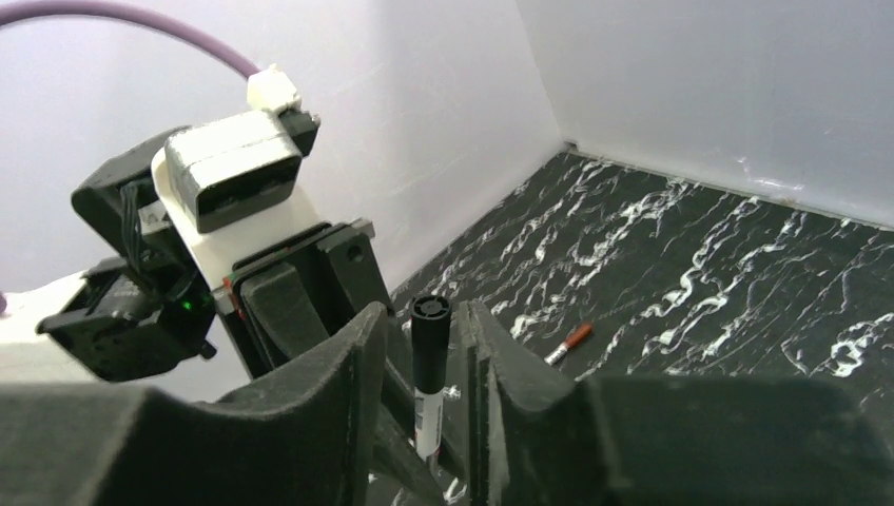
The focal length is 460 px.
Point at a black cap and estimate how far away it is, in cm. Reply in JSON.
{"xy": [429, 315], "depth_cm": 13.6}
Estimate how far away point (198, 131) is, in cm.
16.1
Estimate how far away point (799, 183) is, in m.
0.587
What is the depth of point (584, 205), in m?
0.766
